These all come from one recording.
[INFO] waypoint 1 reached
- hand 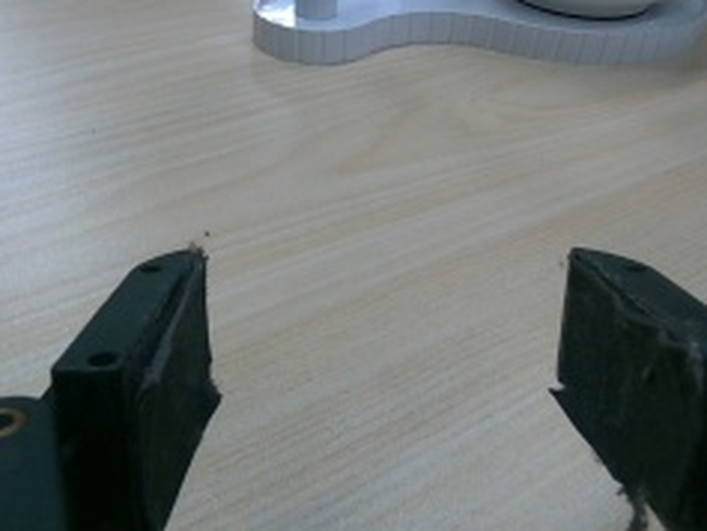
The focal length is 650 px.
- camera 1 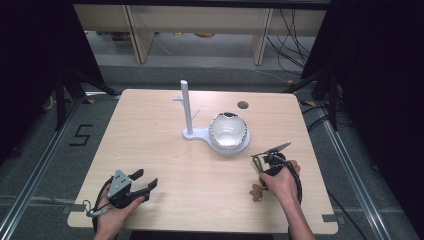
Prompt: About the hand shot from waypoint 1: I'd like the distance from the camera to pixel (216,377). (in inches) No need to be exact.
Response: 6

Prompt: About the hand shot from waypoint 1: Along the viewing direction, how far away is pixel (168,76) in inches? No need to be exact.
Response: 10

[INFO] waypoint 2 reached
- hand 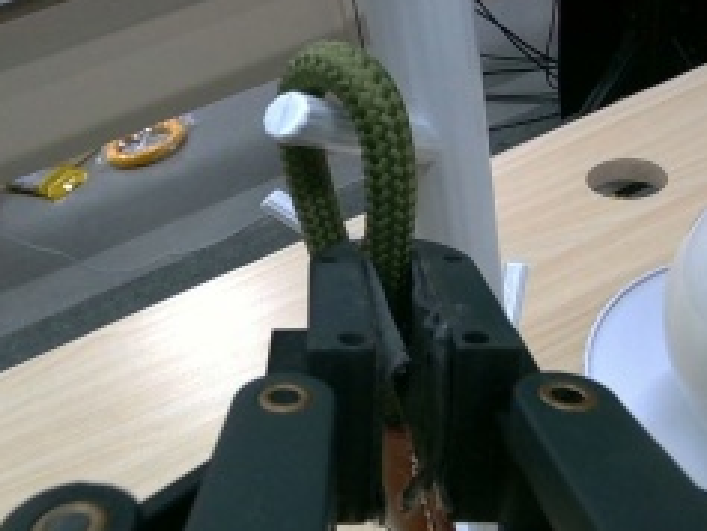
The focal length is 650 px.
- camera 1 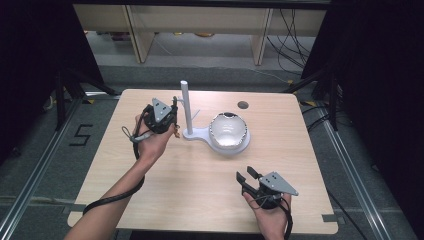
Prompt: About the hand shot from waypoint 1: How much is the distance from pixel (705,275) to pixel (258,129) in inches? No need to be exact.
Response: 6

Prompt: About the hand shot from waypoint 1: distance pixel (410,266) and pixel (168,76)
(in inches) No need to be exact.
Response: 6

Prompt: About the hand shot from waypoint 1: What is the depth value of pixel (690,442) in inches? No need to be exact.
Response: 3

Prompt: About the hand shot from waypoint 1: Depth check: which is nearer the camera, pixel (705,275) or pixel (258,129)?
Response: pixel (705,275)

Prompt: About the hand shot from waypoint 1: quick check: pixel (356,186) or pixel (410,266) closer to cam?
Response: pixel (410,266)

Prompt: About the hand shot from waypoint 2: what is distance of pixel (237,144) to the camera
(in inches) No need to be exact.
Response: 81

